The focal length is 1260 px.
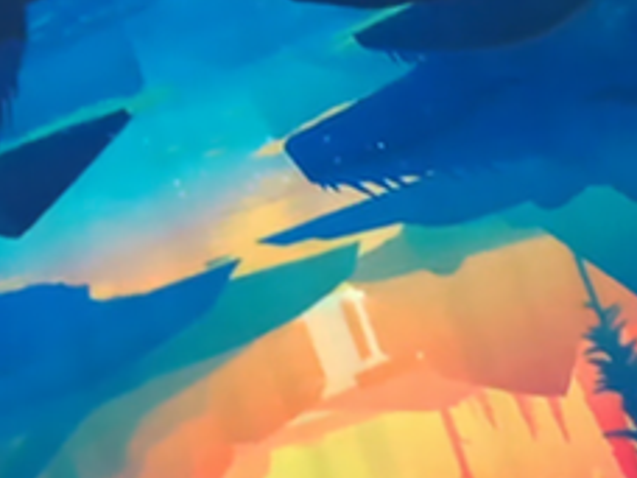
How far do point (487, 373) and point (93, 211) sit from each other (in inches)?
5.40

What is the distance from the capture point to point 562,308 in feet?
1.309

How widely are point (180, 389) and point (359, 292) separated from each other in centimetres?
6.5

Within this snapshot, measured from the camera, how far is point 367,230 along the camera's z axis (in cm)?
40.9

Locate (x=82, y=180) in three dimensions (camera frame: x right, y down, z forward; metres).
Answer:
(-0.075, -0.019, 0.422)

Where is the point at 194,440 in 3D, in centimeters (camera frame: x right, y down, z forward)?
(-3.9, 6.4, 41.3)

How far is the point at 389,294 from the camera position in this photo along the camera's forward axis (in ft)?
1.335

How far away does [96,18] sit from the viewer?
16.70 inches

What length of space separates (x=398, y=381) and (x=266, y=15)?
126 millimetres

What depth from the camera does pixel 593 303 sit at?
398 millimetres

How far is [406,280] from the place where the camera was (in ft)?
1.333

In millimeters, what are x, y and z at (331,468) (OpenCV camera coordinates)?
(4, 73, 406)

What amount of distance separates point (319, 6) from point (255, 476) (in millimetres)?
153

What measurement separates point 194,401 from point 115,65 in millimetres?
111

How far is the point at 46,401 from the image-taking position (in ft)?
1.378

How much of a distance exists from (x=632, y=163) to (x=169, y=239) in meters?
0.152

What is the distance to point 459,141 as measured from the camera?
1.333ft

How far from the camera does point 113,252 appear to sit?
1.377 feet
